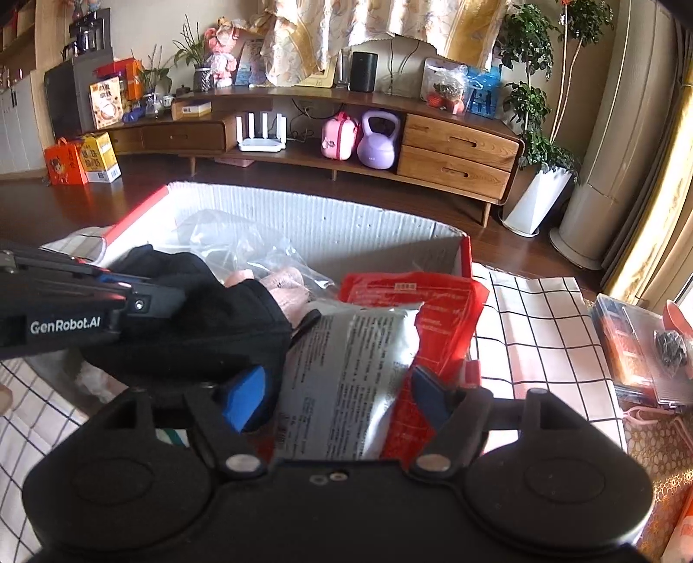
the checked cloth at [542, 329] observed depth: 30.9 centimetres
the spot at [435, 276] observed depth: 20.9 centimetres
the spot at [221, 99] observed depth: 136.3 centimetres
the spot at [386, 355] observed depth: 16.3 centimetres
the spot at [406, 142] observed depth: 123.3 centimetres
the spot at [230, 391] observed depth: 10.0 centimetres
